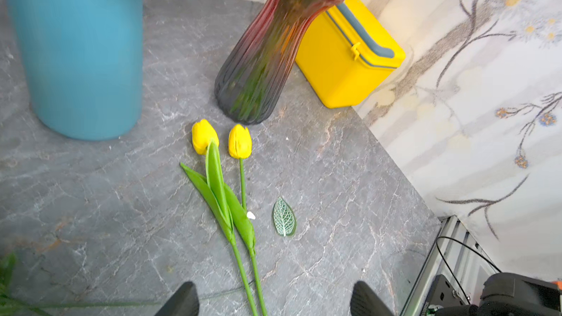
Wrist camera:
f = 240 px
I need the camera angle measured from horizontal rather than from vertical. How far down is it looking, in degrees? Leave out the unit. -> 43
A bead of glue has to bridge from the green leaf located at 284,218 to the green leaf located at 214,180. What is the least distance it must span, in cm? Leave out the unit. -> 7.0
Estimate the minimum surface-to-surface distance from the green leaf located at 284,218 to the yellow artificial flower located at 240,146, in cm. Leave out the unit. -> 7.1
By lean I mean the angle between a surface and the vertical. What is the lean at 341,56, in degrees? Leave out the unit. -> 4
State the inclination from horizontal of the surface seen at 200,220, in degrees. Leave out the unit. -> 0
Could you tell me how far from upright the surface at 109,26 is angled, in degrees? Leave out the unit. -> 7
